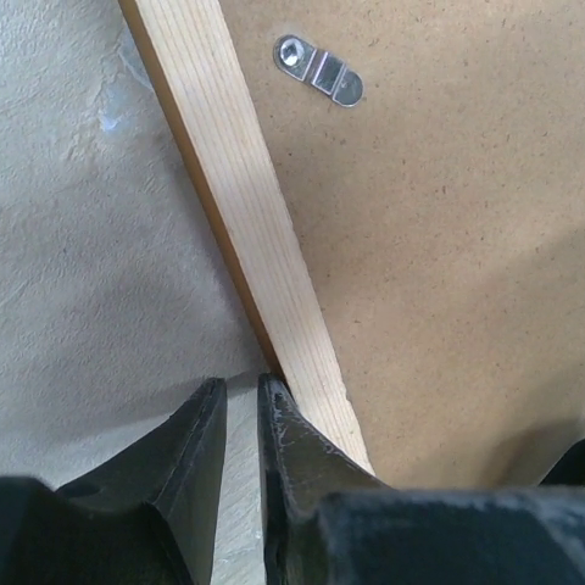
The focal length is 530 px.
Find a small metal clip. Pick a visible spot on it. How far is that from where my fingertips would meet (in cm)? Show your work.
Where the fingertips would meet: at (242, 386), depth ≈ 14.8 cm
Small metal clip: at (302, 61), depth ≈ 12.7 cm
Ahead = object depth - fingertip depth = 12.7 - 14.8 = -2.1 cm
Right of the fingertips ≈ 1.6 cm
Down from the fingertips ≈ -8.2 cm
Straight-line distance = sqrt(ahead^2 + right^2 + down^2) = sqrt((-2.1)^2 + 1.6^2 + (-8.2)^2) = 8.6 cm
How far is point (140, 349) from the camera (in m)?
0.138
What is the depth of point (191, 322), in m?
0.141
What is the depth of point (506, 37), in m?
0.144
